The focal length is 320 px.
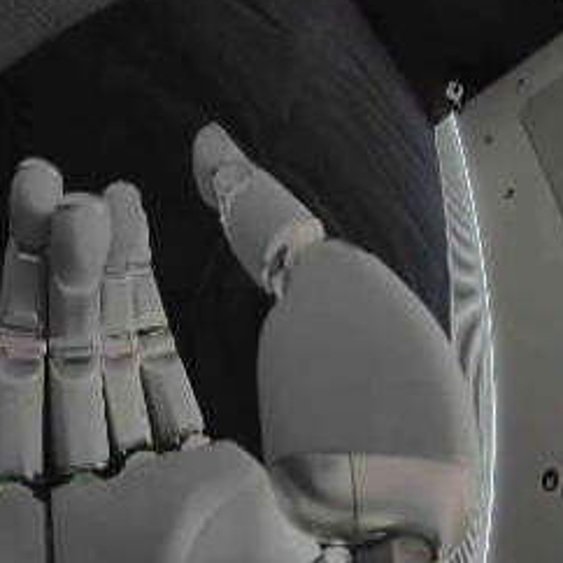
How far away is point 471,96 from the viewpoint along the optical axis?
7.862 ft

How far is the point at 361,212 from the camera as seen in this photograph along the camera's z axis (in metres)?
1.229

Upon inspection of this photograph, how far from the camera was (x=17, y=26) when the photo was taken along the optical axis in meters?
0.181

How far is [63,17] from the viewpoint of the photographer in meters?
0.240

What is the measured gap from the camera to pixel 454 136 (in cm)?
243.2

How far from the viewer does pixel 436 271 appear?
1646mm

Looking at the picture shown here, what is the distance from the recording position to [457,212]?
200.4 cm

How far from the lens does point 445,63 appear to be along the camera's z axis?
2.274 m

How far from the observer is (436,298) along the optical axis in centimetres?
154.9
